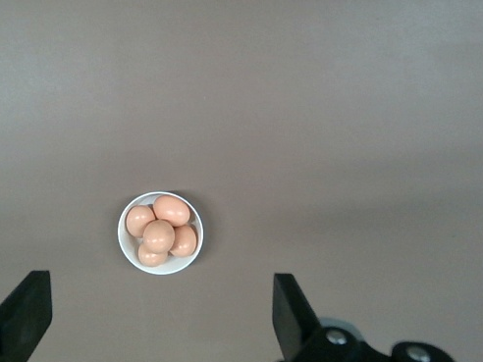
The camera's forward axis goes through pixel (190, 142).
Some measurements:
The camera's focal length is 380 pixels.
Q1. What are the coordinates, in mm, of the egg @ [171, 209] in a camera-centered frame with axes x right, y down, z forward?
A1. (-26, 93, 528)

